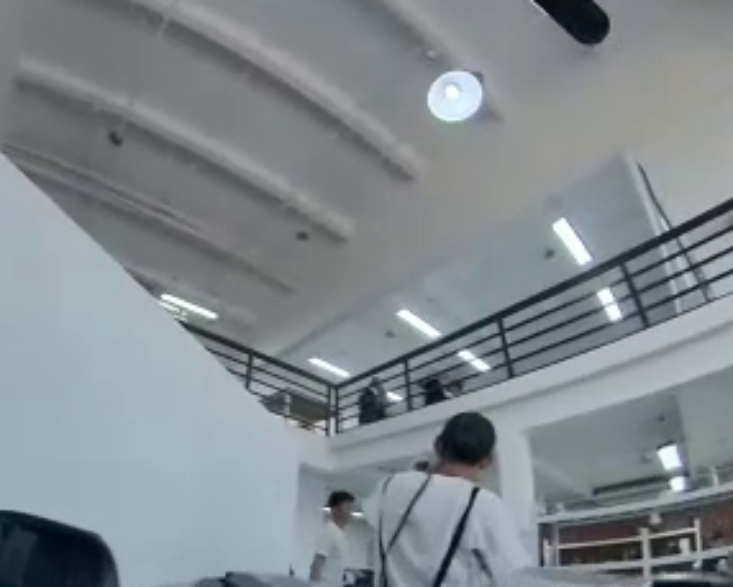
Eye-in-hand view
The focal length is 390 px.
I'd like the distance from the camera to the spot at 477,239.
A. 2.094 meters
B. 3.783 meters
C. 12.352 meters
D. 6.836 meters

D

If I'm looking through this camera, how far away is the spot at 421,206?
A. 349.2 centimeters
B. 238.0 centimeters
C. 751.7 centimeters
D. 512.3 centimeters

C

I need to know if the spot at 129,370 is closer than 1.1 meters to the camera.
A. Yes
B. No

B

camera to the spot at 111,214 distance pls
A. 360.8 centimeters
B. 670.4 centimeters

B

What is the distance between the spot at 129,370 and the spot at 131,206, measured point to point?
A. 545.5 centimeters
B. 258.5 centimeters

A

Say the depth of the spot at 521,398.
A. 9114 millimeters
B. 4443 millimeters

B

